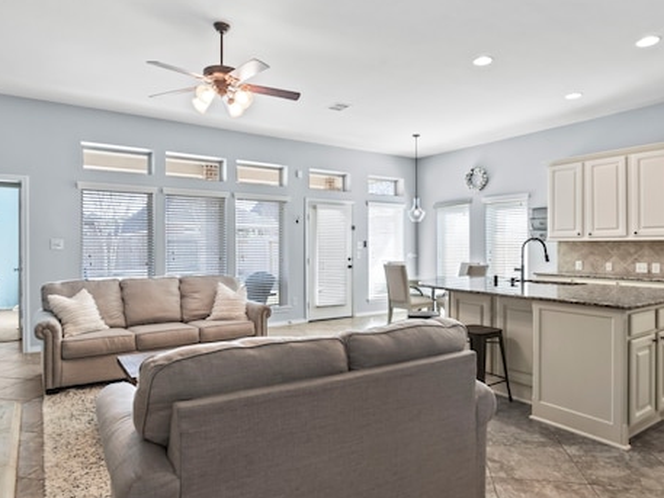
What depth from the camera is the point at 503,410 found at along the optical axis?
135 inches

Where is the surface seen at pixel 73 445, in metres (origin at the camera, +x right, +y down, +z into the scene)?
(-1.59, 1.21, 2.90)

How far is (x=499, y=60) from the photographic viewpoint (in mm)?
4197

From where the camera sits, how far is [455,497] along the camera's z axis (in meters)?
1.90

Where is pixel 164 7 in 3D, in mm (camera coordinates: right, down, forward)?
(-1187, -1718, 3298)

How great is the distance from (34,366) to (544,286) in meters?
4.90

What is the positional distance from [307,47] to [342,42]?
1.01ft

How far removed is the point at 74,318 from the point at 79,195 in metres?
2.15

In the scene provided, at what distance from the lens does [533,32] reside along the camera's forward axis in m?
3.64

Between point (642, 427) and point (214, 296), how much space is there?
387 cm

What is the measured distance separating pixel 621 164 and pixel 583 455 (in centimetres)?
383

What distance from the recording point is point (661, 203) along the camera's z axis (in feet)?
16.2

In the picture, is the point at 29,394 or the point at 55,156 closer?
the point at 29,394

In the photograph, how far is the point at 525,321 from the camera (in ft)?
11.7

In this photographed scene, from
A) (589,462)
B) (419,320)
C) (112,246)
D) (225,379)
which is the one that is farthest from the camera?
(112,246)

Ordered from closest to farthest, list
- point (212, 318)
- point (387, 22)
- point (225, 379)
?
1. point (225, 379)
2. point (387, 22)
3. point (212, 318)

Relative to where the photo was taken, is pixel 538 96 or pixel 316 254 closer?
pixel 538 96

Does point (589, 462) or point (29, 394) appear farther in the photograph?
point (29, 394)

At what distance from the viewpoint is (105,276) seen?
19.3 ft

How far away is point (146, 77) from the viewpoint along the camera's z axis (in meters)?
4.70

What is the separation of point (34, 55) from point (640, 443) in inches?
221

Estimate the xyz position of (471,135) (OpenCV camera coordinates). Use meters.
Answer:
(2.13, -1.73, 7.00)

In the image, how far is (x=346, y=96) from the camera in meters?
5.25
